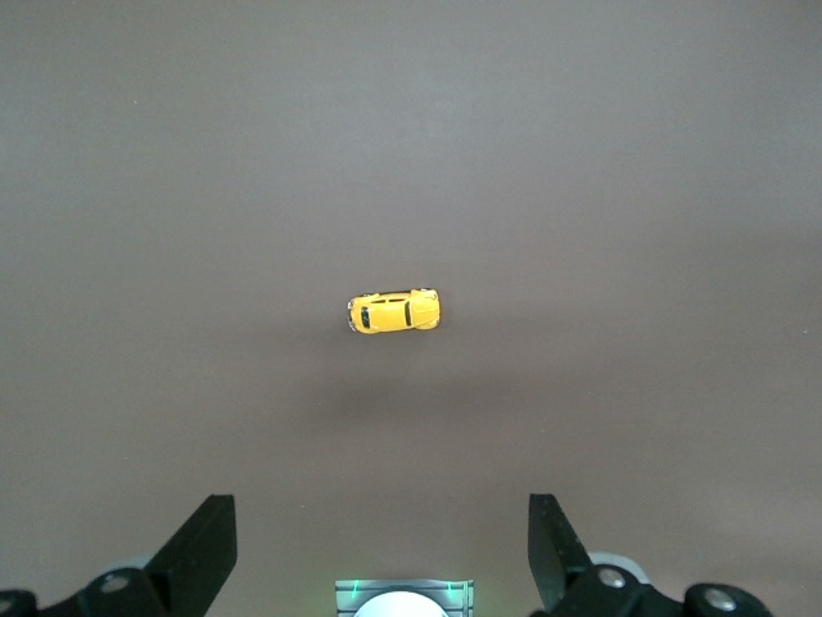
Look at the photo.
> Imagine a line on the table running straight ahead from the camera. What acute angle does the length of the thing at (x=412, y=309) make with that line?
85 degrees
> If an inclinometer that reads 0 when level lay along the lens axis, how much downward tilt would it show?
78 degrees
